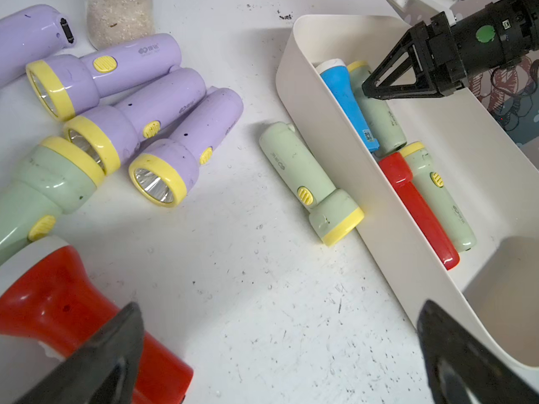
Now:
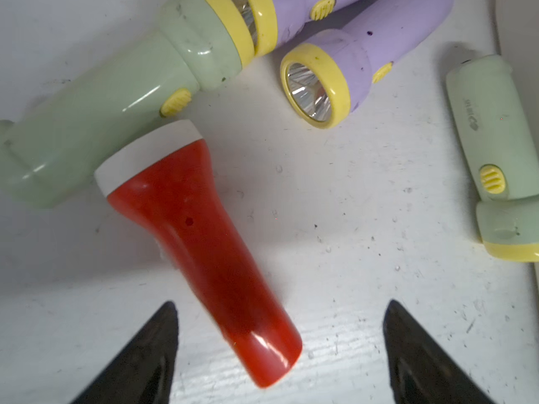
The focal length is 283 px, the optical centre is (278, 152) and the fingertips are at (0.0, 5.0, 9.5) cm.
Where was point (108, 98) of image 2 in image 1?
out of view
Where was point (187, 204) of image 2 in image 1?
[61, 295]
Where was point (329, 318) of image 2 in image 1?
[226, 353]
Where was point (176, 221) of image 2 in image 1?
[54, 313]
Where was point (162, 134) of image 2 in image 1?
[27, 251]
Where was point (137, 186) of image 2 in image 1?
[12, 301]
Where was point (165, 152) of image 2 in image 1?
[32, 263]
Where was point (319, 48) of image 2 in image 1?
[149, 154]
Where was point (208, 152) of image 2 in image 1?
[77, 254]
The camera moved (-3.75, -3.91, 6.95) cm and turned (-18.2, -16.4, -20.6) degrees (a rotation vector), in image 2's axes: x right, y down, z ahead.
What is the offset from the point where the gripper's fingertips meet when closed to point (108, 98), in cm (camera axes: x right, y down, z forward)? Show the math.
Match in image 1: out of view, so can't triangulate
Depth by eye ≈ 12.0 cm
Right of the camera = (x − centre x) × depth / focal length = (108 − 278) × 12.0 / 283 = -7.2 cm
Down from the camera = (y − centre y) × depth / focal length = (98 − 152) × 12.0 / 283 = -2.3 cm
From the fingertips = (right, down, depth) − fingertips = (-7.2, -2.3, 12.0) − (0.0, 5.0, 9.5) = (-7.2, -7.3, 2.5) cm
If I closed now, would that point be between the fingertips? no
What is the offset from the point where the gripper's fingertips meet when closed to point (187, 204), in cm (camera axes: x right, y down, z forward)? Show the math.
Match in image 1: (61, 295)
Lens distortion: small, but non-square pixels can throw off triangulation
Depth by eye ≈ 11.7 cm
Right of the camera ≈ -3.8 cm
Down from the camera ≈ 2.0 cm
From the fingertips = (right, down, depth) − fingertips = (-3.8, 2.0, 11.7) − (0.0, 5.0, 9.5) = (-3.8, -3.0, 2.2) cm
If I closed now, would that point be between the fingertips? no
